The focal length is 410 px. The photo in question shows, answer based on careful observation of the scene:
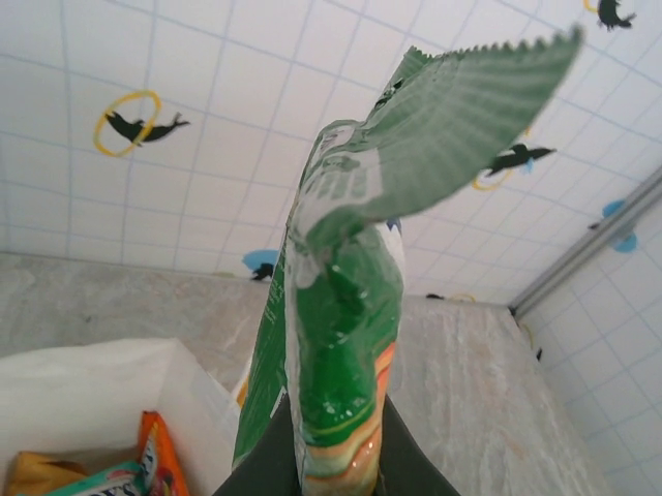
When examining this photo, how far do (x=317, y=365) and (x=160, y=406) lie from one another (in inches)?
14.33

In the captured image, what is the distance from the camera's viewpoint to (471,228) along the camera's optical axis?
0.756 m

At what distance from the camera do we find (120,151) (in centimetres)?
51.3

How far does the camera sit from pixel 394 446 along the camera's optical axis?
0.197 feet

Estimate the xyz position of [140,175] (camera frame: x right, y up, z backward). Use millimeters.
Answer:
(-255, 101, -543)

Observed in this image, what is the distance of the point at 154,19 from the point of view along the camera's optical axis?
0.415 meters

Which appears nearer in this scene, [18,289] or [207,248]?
[18,289]

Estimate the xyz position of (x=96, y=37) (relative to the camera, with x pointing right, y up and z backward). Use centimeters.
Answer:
(-24.2, 22.1, -41.6)

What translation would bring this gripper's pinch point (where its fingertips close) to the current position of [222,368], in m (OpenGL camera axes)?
(-0.154, -0.136, -0.480)

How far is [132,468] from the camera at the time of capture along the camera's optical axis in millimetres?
381

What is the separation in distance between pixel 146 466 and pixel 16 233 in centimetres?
40.7

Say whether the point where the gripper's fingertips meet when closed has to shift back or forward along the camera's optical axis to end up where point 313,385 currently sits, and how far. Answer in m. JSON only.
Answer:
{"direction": "back", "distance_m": 0.040}

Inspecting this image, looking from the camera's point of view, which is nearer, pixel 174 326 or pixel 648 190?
pixel 174 326

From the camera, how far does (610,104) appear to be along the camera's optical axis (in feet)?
1.994

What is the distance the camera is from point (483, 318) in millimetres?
886

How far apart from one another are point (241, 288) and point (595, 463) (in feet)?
2.302

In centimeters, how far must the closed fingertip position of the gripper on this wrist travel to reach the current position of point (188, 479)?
34.1

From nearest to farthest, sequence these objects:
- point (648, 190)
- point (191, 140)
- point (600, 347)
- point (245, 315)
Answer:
point (191, 140)
point (245, 315)
point (648, 190)
point (600, 347)

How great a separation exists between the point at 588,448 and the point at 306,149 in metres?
0.738

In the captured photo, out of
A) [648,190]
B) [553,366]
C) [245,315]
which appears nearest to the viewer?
[245,315]

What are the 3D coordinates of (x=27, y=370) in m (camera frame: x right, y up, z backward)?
(-0.189, -0.075, -0.250)

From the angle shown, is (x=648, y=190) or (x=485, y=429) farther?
(x=648, y=190)

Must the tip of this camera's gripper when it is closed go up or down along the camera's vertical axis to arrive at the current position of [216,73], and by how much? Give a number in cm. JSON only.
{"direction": "up", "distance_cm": 23.7}

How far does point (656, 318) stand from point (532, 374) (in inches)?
9.48

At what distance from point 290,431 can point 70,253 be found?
674mm

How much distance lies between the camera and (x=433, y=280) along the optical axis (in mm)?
854

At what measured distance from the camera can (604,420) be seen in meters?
0.785
